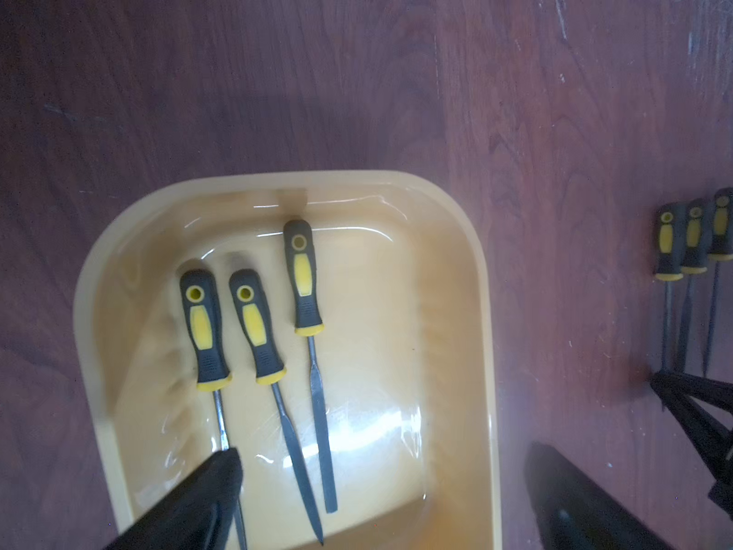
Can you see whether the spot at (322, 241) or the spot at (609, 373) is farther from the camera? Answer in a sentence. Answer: Checking the spot at (322, 241) against the spot at (609, 373), the farther from the camera turns out to be the spot at (609, 373).
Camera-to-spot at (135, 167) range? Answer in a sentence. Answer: The scene depth at the spot at (135, 167) is 0.172 m.
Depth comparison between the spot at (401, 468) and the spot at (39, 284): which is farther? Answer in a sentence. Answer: Between the spot at (401, 468) and the spot at (39, 284), the one lying at greater depth is the spot at (401, 468).
